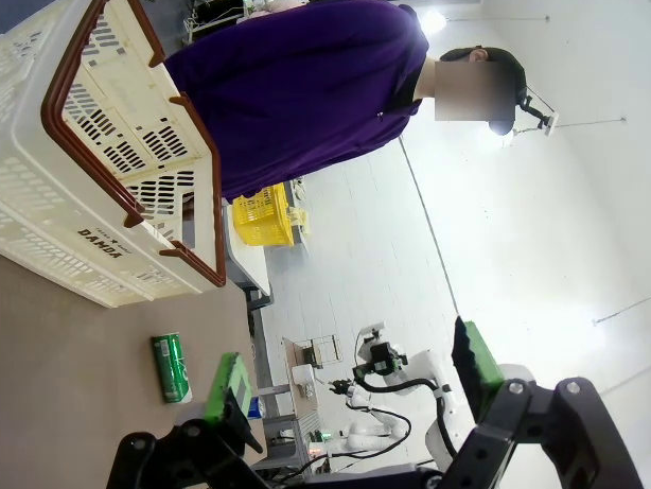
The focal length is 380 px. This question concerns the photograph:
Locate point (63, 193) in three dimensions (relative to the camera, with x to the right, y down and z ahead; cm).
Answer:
(-22.1, -4.3, 27.0)

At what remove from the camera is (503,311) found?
4.14m

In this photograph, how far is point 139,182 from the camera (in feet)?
2.06

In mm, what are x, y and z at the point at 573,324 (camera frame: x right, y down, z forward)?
(2956, 942, 3870)

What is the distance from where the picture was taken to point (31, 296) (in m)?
0.37

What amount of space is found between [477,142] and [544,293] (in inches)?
87.14

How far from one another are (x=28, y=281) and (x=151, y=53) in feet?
1.06

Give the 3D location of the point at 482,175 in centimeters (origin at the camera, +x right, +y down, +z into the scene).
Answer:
(206.9, -90.9, 472.5)

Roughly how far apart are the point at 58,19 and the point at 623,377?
5.34m

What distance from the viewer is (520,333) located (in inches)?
157.82

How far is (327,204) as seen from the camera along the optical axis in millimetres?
5046

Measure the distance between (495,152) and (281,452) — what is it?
445.3 cm

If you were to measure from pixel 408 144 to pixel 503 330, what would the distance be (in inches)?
107.46

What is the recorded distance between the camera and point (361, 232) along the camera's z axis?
482.2 centimetres

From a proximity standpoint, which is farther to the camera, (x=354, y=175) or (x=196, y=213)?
(x=354, y=175)

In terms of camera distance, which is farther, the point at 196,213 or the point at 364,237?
the point at 364,237

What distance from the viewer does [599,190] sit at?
4201 mm

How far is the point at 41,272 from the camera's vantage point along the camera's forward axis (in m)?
0.38

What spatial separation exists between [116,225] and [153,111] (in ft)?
0.85

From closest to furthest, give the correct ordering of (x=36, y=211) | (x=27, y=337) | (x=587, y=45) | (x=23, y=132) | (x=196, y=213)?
1. (x=23, y=132)
2. (x=36, y=211)
3. (x=27, y=337)
4. (x=196, y=213)
5. (x=587, y=45)

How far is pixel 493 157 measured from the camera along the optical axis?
478.1 cm

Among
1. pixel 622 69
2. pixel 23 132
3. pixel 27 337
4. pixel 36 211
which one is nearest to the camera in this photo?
pixel 23 132

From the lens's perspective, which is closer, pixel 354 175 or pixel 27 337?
pixel 27 337
